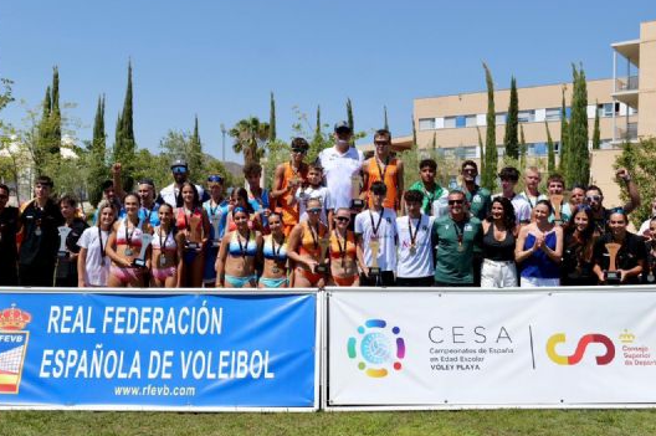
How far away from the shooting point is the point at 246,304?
6.06m

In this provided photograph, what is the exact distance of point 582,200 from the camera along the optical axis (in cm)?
793

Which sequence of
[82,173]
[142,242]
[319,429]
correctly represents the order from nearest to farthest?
[319,429] → [142,242] → [82,173]

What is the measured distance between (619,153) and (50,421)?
35651 mm

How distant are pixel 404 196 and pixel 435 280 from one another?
102cm

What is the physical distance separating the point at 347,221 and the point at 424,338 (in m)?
1.55

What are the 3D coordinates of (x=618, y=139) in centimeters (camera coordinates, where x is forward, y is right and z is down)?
(4507, 2088, -563)

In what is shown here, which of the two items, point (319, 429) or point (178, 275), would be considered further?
point (178, 275)

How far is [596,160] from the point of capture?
3766cm

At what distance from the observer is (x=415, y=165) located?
45526mm

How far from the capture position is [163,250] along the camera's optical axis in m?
7.13

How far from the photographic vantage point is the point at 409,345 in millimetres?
5925

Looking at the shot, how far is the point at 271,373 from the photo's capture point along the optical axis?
583 cm

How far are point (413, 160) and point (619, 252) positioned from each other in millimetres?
39994

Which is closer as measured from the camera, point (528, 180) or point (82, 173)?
point (528, 180)

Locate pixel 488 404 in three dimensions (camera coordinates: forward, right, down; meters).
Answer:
(5.75, 1.47, 1.70)

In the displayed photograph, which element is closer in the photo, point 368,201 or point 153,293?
point 153,293

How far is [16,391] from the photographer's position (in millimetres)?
5836

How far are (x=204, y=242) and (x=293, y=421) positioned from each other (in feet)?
9.50

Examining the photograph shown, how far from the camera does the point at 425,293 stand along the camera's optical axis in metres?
6.07

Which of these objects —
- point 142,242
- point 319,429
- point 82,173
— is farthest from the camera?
point 82,173

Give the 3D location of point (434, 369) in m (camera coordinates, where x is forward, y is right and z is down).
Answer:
(5.87, 0.99, 1.41)

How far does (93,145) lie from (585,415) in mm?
48497
